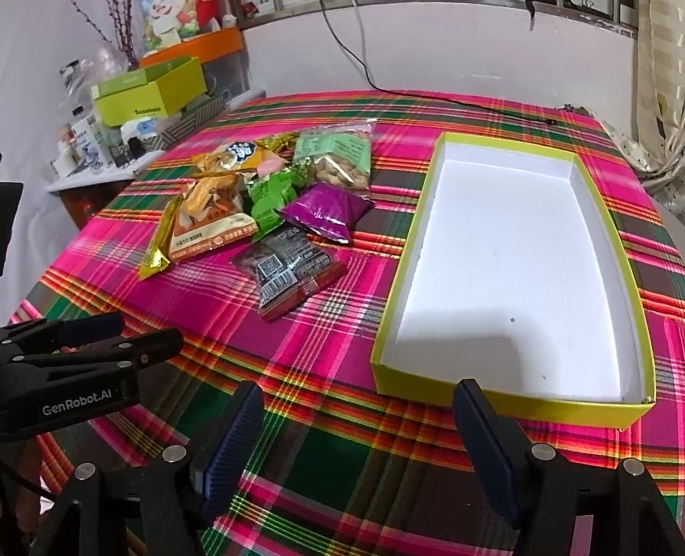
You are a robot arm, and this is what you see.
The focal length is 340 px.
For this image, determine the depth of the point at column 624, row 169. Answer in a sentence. The point at column 624, row 169 sits 314 millimetres from the camera.
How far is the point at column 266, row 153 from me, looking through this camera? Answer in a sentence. The scene depth at the point at column 266, row 153 is 336 millimetres.
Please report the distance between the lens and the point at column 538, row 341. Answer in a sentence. Along the camera's viewing axis, the point at column 538, row 341 is 174 millimetres out.
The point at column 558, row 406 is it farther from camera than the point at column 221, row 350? no
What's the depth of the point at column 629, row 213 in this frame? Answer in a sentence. The point at column 629, row 213 sits 248 millimetres from the camera.
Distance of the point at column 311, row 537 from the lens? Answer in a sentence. The distance from the camera to the point at column 311, row 537 comes out to 124 millimetres.
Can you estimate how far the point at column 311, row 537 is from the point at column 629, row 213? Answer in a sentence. The point at column 311, row 537 lies at a distance from the point at column 629, row 213 of about 388 millimetres.
